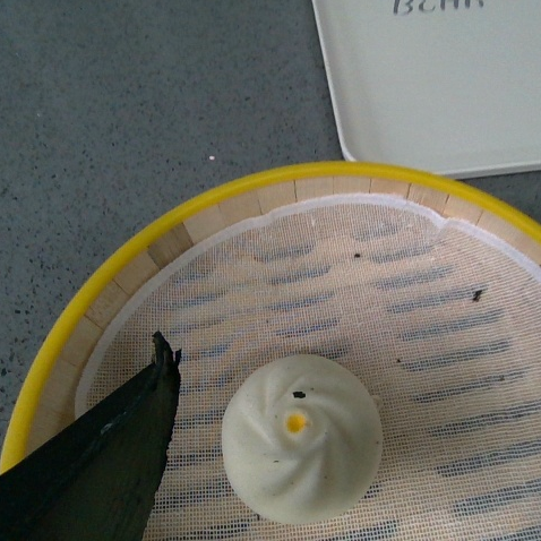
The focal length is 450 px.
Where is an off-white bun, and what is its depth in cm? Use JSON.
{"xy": [302, 455], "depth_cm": 14.3}
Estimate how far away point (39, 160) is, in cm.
29.0
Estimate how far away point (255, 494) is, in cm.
14.5
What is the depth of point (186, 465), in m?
0.172
